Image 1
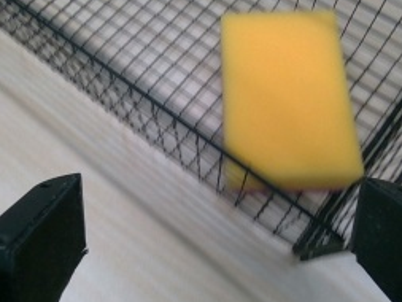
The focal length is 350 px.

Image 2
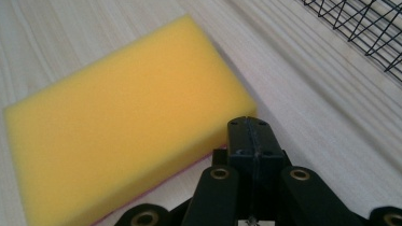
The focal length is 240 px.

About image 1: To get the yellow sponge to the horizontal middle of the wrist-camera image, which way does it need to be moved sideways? left
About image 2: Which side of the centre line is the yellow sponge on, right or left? left
